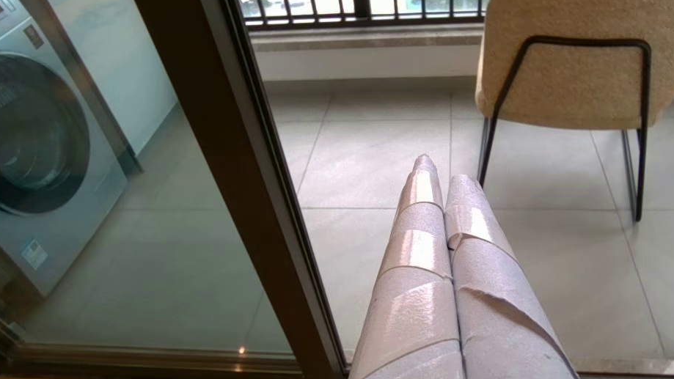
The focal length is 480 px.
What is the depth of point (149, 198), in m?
0.822
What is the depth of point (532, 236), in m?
1.631
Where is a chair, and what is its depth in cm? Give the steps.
Pixel: (584, 50)
Edge pixels: (481, 39), (673, 101)
Apparent size = √((673 − 481)² + (101 − 39)²) = 202 px
True size ≈ 56.3 cm
Distance = focal length × true size ÷ apparent size = 480 × 56.3 ÷ 202 = 133.8 cm
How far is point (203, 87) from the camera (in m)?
0.627
